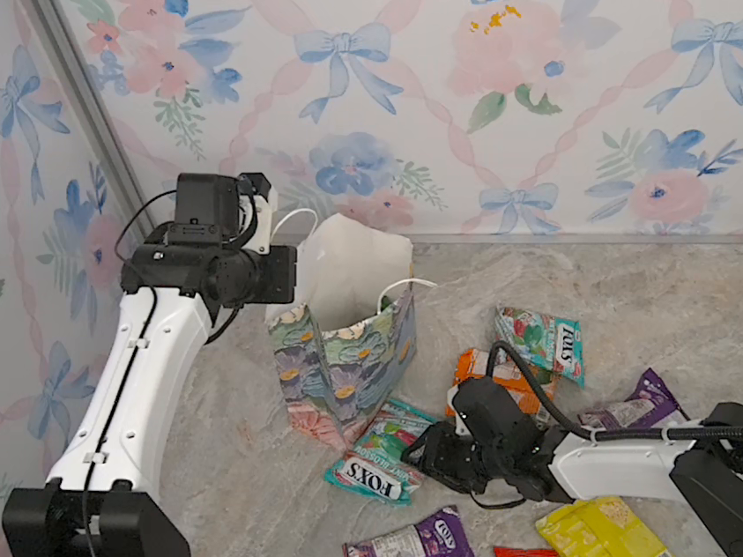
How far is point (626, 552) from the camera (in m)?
0.843
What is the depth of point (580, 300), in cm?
114.9
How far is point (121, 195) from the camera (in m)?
1.144
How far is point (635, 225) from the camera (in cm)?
126.1
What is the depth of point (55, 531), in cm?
46.6
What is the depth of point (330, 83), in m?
1.028
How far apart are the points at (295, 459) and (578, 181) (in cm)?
67.9
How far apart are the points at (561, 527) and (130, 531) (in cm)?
59.4
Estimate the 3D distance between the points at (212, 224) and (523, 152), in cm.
65.0
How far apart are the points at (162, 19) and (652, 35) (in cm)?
71.2
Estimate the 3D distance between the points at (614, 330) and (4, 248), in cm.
90.7
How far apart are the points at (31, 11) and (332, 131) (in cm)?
44.3
